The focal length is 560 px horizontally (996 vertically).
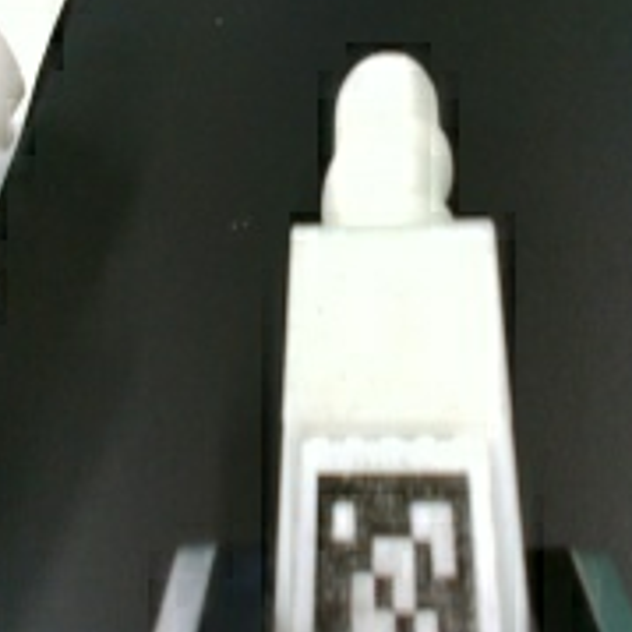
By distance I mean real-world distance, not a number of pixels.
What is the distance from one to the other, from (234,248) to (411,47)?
0.165 feet

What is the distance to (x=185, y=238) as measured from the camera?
124 millimetres

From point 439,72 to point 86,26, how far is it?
91 millimetres

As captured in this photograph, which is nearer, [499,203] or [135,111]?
[499,203]

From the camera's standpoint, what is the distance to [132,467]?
10.9 cm

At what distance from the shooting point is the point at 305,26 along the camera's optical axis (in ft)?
0.454

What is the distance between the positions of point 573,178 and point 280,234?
0.063m

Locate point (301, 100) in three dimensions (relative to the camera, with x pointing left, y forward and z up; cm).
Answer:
(0.3, 13.1, 2.9)

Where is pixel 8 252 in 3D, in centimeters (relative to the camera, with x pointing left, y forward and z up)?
(6.8, 12.9, 0.8)

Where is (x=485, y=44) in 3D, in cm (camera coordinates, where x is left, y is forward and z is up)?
(-4.0, 12.9, 3.6)

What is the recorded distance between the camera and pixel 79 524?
0.107m

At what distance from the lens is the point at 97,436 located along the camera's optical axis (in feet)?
0.367

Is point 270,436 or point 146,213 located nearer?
point 270,436

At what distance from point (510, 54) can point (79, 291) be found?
101mm

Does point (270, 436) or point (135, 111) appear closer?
point (270, 436)

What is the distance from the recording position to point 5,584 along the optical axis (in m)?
0.105

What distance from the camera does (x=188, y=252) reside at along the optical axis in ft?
0.401

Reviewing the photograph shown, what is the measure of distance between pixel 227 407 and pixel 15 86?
64 millimetres

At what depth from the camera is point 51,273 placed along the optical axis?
0.125 m

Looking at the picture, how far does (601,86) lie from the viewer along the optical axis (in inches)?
4.77

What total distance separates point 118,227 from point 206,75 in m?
0.030
